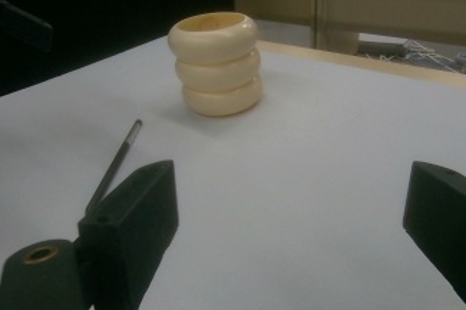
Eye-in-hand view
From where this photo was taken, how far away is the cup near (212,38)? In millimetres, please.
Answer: 320 mm
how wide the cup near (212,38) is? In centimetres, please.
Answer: 10 cm
